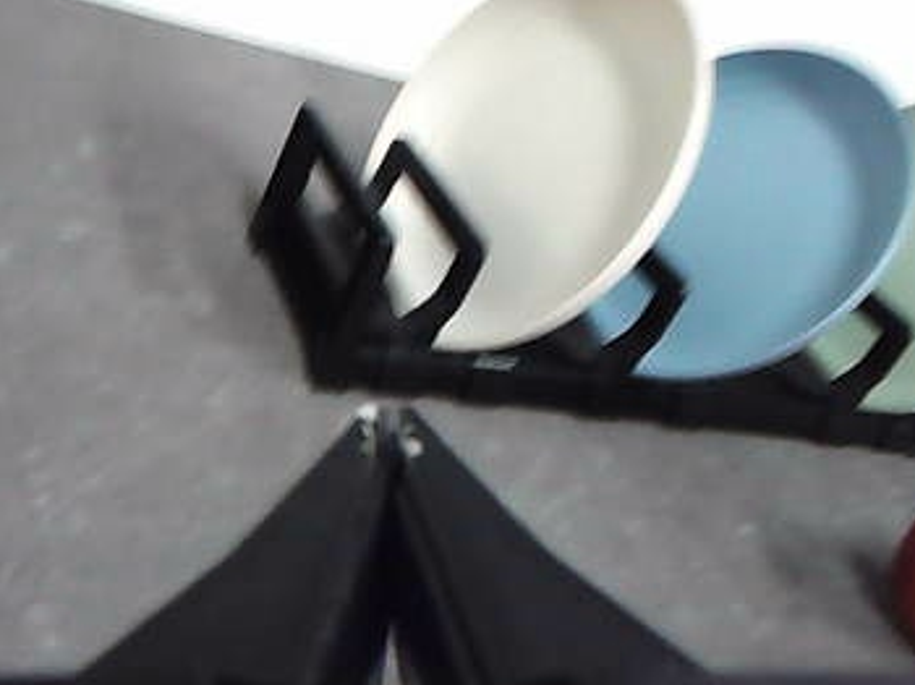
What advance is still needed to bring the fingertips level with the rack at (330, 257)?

37.4 centimetres

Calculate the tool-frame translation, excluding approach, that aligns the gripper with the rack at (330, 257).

Left by 2.6 centimetres / down by 13.4 centimetres

